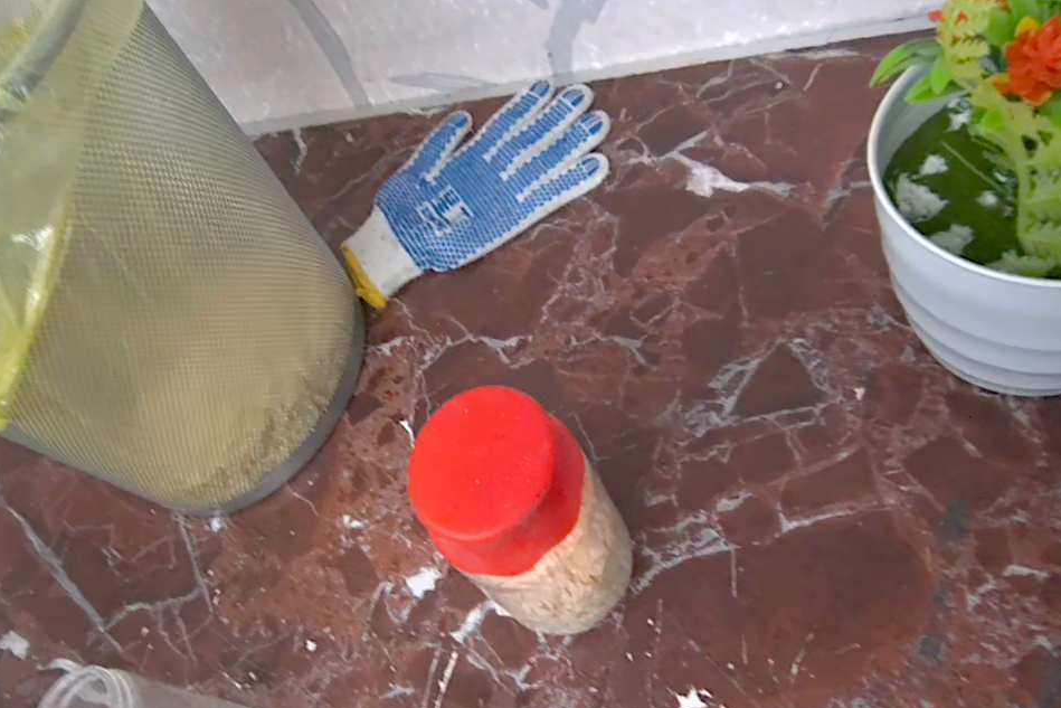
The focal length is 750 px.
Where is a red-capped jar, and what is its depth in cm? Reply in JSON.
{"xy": [518, 512], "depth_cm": 28.7}
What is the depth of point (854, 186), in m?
0.44
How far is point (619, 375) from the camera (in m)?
0.45
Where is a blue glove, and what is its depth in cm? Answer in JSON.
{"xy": [458, 200], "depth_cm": 57.0}
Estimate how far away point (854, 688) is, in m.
0.33
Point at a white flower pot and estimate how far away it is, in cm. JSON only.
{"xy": [1032, 336], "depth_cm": 28.9}
